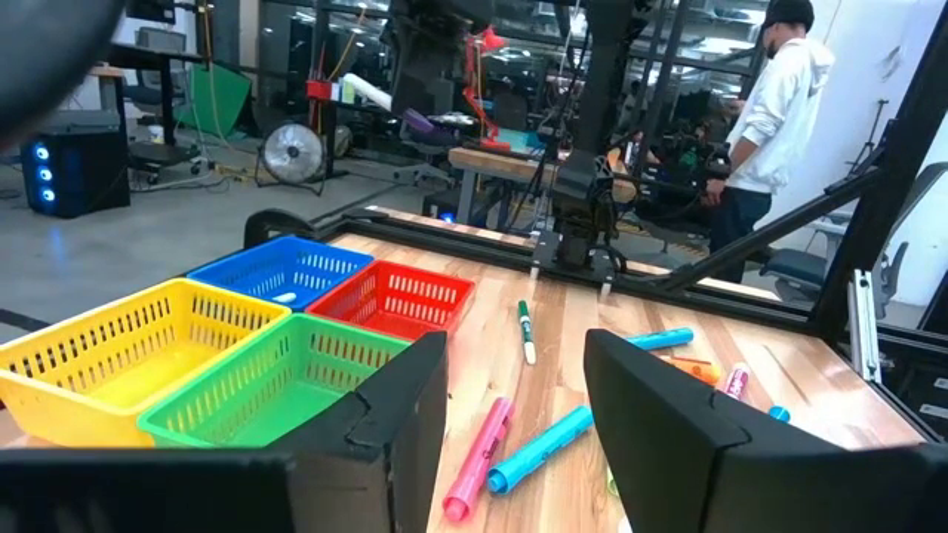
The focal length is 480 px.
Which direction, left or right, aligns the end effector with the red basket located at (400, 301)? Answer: From what I can see, left.
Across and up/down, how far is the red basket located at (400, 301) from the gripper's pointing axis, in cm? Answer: Go 9.5 centimeters left and 15.4 centimeters down.
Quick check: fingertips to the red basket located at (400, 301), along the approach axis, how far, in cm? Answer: Approx. 38.5 centimeters.
